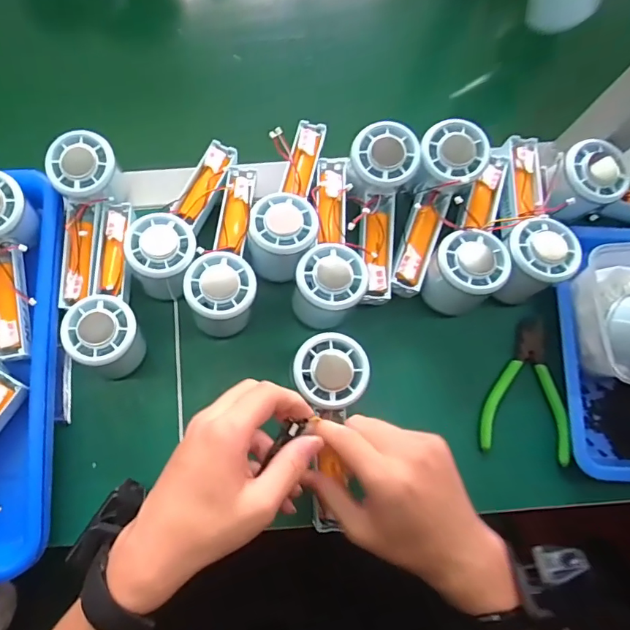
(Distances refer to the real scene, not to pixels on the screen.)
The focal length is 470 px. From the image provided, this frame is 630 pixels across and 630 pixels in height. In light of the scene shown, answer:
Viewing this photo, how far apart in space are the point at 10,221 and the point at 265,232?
8.12 inches

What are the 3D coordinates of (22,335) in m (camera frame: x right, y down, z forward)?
(-0.242, 0.017, 0.350)

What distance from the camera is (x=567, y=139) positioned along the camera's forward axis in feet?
1.65

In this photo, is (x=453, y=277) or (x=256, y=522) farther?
(x=453, y=277)

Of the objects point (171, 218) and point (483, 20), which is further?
point (483, 20)

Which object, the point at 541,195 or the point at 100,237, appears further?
the point at 541,195

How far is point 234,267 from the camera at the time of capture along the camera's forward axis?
37.7cm

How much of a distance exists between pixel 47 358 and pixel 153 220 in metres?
0.14

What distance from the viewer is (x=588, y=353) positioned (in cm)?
42.6

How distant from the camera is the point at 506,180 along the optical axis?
466 millimetres

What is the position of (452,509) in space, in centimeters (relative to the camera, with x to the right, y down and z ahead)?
(8.8, 13.1, 32.5)

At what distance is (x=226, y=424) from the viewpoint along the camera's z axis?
0.28m

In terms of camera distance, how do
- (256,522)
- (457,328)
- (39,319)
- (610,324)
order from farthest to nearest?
(457,328) > (610,324) > (39,319) > (256,522)

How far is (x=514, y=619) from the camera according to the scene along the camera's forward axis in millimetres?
325

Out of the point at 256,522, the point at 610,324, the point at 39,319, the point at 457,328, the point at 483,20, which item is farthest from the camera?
the point at 483,20

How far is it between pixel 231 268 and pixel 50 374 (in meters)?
0.17

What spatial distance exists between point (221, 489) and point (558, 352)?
1.047 ft

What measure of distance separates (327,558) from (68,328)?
0.933 ft

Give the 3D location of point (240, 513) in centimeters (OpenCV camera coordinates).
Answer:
(-4.6, 11.8, 26.8)

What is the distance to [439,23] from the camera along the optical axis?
2.553ft

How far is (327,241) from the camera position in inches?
16.43

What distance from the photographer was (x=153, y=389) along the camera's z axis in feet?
1.30

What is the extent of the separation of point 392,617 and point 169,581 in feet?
0.66
